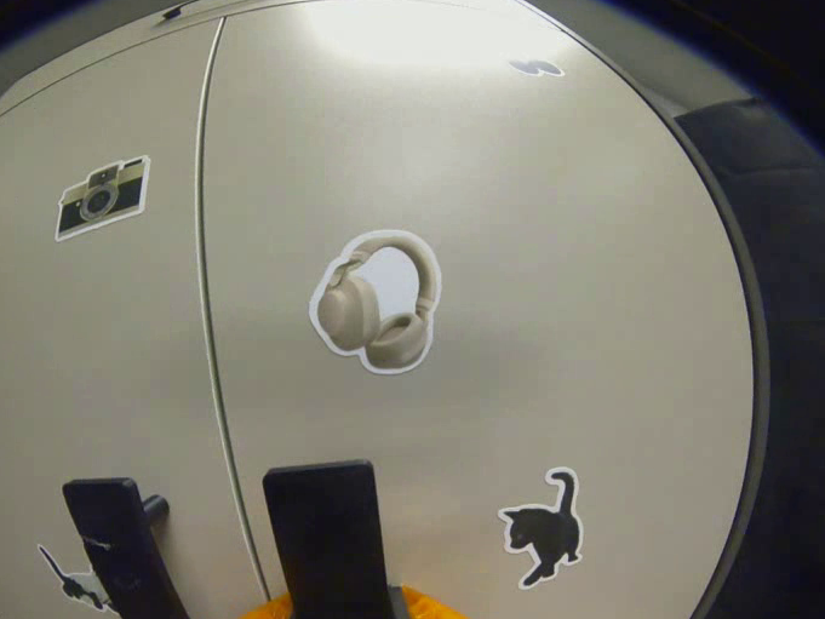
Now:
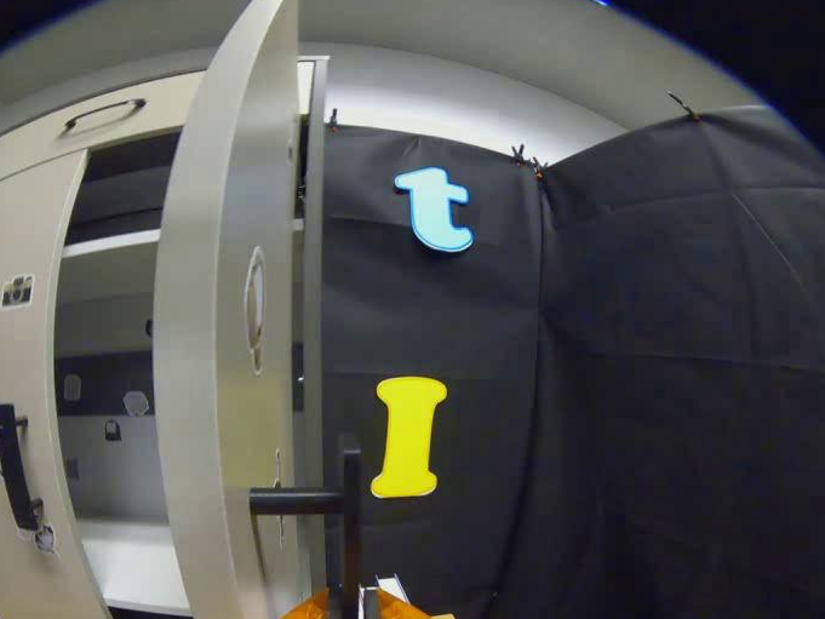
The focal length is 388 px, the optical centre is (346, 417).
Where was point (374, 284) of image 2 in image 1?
hidden
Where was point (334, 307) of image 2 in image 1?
hidden
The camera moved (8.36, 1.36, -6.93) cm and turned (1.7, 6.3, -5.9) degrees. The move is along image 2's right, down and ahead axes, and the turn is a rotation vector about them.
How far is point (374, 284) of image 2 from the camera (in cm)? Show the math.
In image 1: hidden, so can't triangulate
Estimated depth ≈ 79.5 cm
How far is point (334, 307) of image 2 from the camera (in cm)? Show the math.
In image 1: hidden, so can't triangulate
Estimated depth ≈ 78.5 cm
